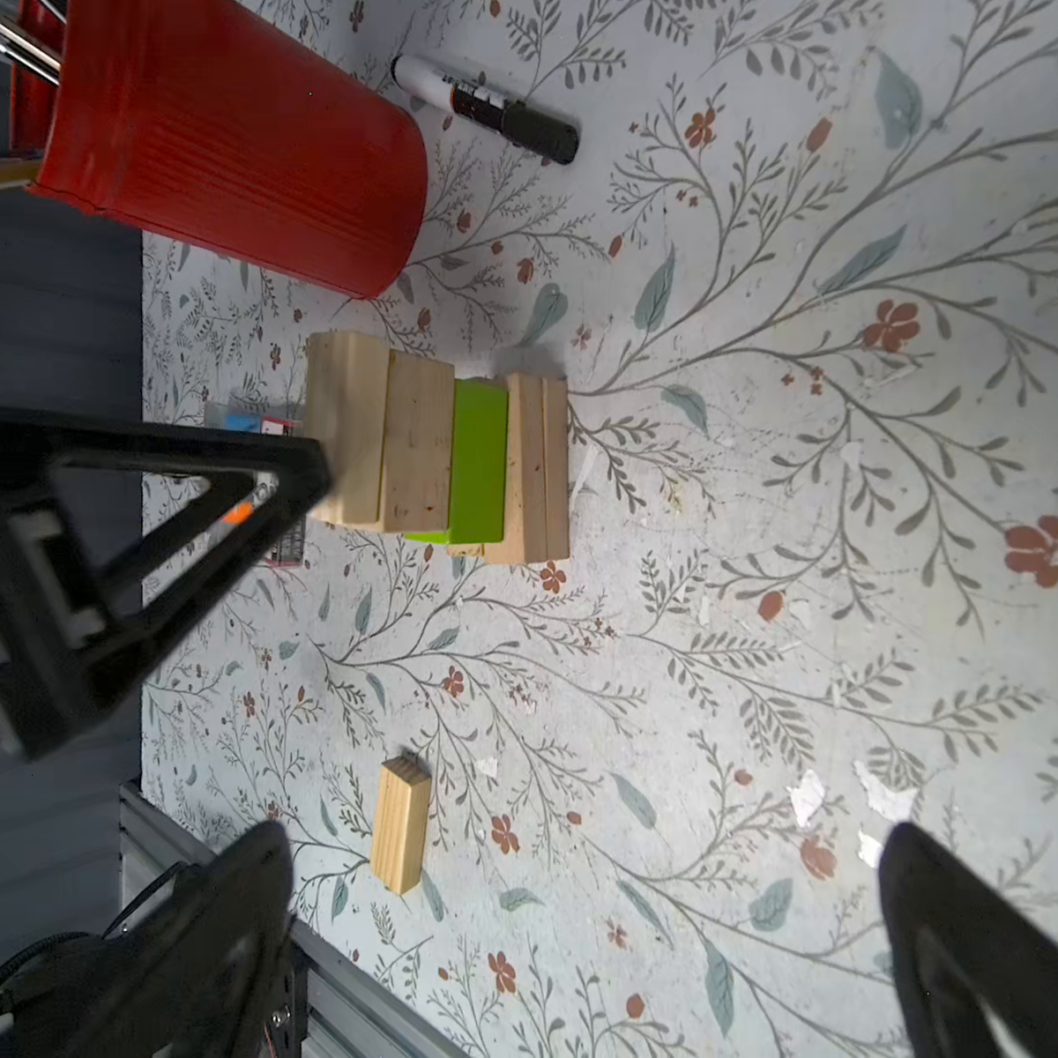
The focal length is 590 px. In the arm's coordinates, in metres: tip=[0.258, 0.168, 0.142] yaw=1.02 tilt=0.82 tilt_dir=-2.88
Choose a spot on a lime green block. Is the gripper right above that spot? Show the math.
Lime green block: pixel (479, 402)
Where the gripper would land: (826, 694)
Error right in the image ≈ -0.118 m
Error up in the image ≈ 0.102 m
Image right, in the arm's axes = (cos(yaw), sin(yaw)) = (cos(1.02), sin(1.02)) = (0.523, 0.852)
Image up, in the arm's axes = (-sin(yaw), cos(yaw)) = (-0.852, 0.523)
Move = error right * image right + error up * image up = -0.118 * (0.523, 0.852) + 0.102 * (-0.852, 0.523) = (-0.149, -0.047) m
New position = tip + move = (0.258, 0.168) + (-0.149, -0.047) = (0.109, 0.121) m
Distance to move = sqrt((-0.149)^2 + (-0.047)^2) = 0.156 m
Lined up (within 0.02 m)? 0.156 >= 0.02, so no
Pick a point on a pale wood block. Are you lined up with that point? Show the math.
Pale wood block: pixel (402, 799)
Where the gripper would land: (826, 694)
Error right in the image ≈ -0.218 m
Error up in the image ≈ -0.077 m
Image right, in the arm's axes = (cos(yaw), sin(yaw)) = (cos(1.02), sin(1.02)) = (0.523, 0.852)
Image up, in the arm's axes = (-sin(yaw), cos(yaw)) = (-0.852, 0.523)
Move = error right * image right + error up * image up = -0.218 * (0.523, 0.852) + (-0.077) * (-0.852, 0.523) = (-0.048, -0.226) m
New position = tip + move = (0.258, 0.168) + (-0.048, -0.226) = (0.210, -0.058) m
Distance to move = sqrt((-0.048)^2 + (-0.226)^2) = 0.231 m
Lined up (within 0.02 m)? 0.231 >= 0.02, so no
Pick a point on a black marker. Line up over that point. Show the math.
Black marker: pixel (525, 126)
Where the gripper would land: (826, 694)
Error right in the image ≈ -0.118 m
Error up in the image ≈ 0.224 m
Image right, in the arm's axes = (cos(yaw), sin(yaw)) = (cos(1.02), sin(1.02)) = (0.523, 0.852)
Image up, in the arm's axes = (-sin(yaw), cos(yaw)) = (-0.852, 0.523)
Move = error right * image right + error up * image up = -0.118 * (0.523, 0.852) + 0.224 * (-0.852, 0.523) = (-0.253, 0.017) m
New position = tip + move = (0.258, 0.168) + (-0.253, 0.017) = (0.005, 0.185) m
Distance to move = sqrt((-0.253)^2 + 0.017^2) = 0.254 m
Lined up already (within 0.02 m)? 0.254 >= 0.02, so no
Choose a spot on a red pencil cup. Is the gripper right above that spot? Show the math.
Red pencil cup: pixel (208, 137)
Where the gripper would land: (826, 694)
Error right in the image ≈ -0.216 m
Error up in the image ≈ 0.211 m
Image right, in the arm's axes = (cos(yaw), sin(yaw)) = (cos(1.02), sin(1.02)) = (0.523, 0.852)
Image up, in the arm's axes = (-sin(yaw), cos(yaw)) = (-0.852, 0.523)
Move = error right * image right + error up * image up = -0.216 * (0.523, 0.852) + 0.211 * (-0.852, 0.523) = (-0.293, -0.074) m
New position = tip + move = (0.258, 0.168) + (-0.293, -0.074) = (-0.035, 0.094) m
Distance to move = sqrt((-0.293)^2 + (-0.074)^2) = 0.302 m
Lined up (within 0.02 m)? 0.302 >= 0.02, so no
